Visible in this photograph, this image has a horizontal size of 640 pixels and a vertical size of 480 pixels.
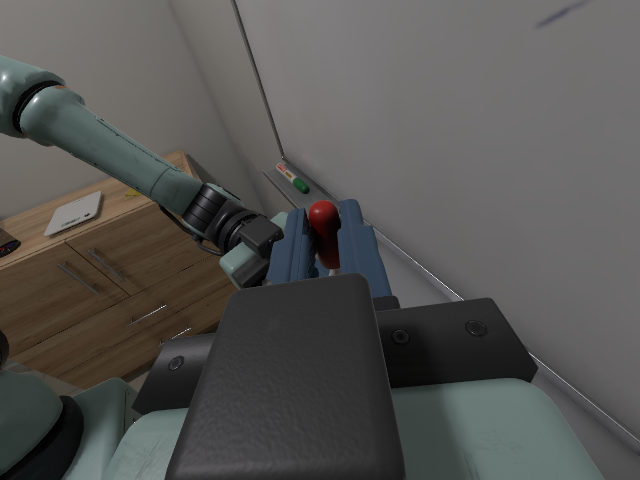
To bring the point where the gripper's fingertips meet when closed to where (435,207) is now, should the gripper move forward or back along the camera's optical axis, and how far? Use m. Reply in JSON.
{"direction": "forward", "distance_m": 0.081}

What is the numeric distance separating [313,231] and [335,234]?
1.2cm

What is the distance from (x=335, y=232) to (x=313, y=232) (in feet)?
0.04

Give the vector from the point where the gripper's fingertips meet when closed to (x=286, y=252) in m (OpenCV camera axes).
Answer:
(-0.019, 0.015, -0.039)

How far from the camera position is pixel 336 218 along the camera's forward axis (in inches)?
5.64

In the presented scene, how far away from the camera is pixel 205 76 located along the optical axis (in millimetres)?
1143

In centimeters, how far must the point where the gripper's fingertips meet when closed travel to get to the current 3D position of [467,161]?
11.4

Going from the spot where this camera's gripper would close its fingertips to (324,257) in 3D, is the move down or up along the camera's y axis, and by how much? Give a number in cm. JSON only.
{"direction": "down", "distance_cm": 2.0}

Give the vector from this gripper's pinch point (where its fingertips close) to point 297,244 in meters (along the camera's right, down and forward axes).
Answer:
(-0.014, 0.012, -0.035)

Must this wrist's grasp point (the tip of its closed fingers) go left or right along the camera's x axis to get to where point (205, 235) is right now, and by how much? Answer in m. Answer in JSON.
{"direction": "left", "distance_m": 0.147}

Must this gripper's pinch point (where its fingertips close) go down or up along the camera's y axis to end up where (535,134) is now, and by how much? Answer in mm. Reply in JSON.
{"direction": "up", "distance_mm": 47}

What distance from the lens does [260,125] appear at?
70.9 cm

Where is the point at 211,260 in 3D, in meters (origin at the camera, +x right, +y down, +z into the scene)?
(-0.482, 0.091, 1.173)

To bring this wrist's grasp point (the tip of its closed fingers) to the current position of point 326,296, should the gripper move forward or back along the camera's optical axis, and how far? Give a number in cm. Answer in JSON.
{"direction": "back", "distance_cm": 10.6}

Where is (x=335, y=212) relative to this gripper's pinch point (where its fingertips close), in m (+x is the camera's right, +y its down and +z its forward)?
(0.004, -0.005, -0.016)

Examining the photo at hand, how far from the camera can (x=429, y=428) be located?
0.05m

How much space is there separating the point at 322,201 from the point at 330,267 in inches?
1.70

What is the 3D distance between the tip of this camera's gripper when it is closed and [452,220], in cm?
13.1

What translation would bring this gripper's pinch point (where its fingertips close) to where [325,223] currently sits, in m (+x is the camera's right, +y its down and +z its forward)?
(-0.001, 0.001, -0.018)

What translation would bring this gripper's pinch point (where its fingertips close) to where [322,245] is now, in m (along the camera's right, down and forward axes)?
(-0.002, 0.013, -0.006)
